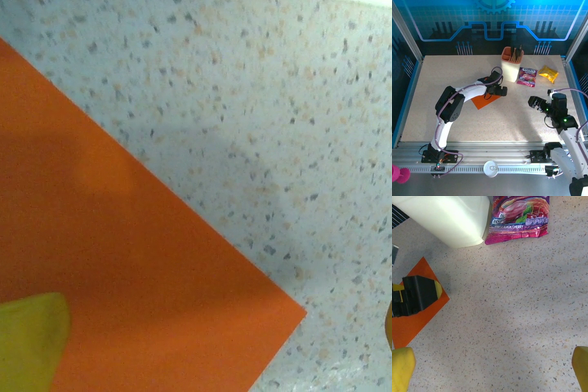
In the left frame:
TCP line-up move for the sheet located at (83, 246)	0.05m to the left / 0.00m up
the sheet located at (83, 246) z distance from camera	0.11m
